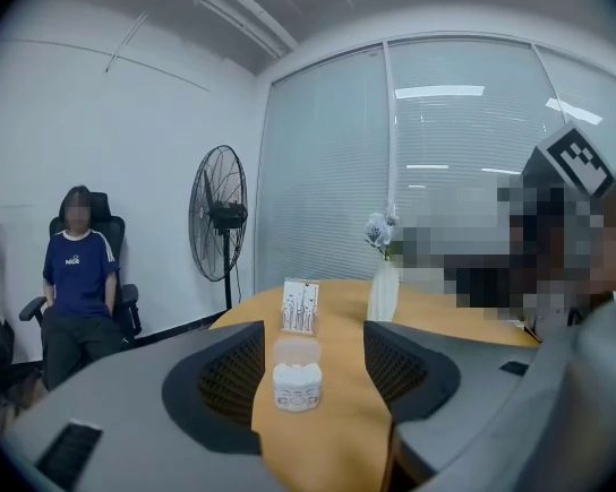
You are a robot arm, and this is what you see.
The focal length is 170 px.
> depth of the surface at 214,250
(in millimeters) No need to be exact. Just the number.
1050
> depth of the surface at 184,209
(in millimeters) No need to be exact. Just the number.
1175
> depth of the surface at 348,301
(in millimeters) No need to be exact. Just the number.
644
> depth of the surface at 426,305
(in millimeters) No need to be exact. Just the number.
575
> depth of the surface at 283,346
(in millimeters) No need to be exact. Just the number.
246
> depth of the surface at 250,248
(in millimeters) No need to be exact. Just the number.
1543
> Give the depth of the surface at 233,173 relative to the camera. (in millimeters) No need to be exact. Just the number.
980
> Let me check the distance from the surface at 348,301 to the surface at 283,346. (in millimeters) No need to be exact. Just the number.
447
